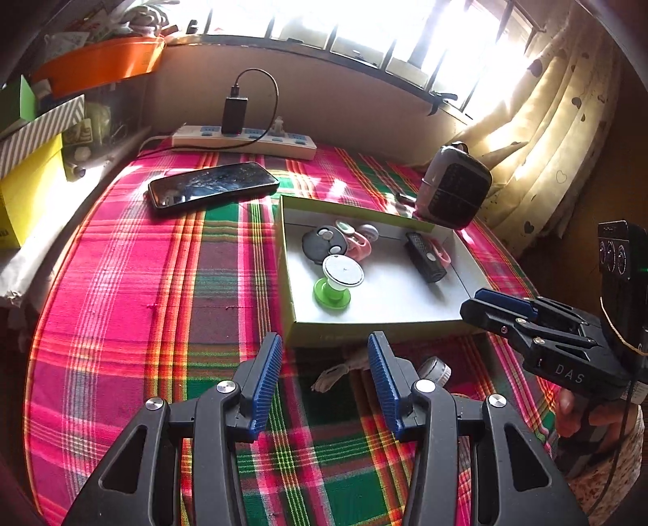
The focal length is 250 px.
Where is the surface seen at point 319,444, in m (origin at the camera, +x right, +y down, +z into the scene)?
(-0.003, 0.108, 0.132)

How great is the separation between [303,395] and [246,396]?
90 millimetres

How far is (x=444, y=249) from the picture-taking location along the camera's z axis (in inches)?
12.93

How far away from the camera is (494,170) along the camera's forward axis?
564 mm

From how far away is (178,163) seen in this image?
301mm

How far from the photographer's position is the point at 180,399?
4.85 inches

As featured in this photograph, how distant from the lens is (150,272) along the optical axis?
174mm

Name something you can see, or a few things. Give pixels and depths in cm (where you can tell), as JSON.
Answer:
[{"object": "phone", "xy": [213, 186], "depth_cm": 26.0}, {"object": "shallow green-edged box", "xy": [284, 259], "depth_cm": 18.1}, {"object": "pink clip", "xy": [359, 243], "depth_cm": 25.4}, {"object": "green spool", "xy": [338, 283], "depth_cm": 18.4}, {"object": "black remote", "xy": [425, 257], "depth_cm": 26.6}, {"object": "pale cord", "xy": [336, 372]}]

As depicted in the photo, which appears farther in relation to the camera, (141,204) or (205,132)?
(205,132)

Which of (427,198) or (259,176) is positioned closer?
(259,176)

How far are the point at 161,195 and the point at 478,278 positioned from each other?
1.270ft

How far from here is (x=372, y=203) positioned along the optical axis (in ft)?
1.200

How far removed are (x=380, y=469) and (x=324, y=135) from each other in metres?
0.614

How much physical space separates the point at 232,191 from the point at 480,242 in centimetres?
45.5

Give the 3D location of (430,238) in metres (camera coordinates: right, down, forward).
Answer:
(0.145, -0.051, 0.316)

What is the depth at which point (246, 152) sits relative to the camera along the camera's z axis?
372 mm

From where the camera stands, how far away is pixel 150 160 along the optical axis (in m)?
0.290
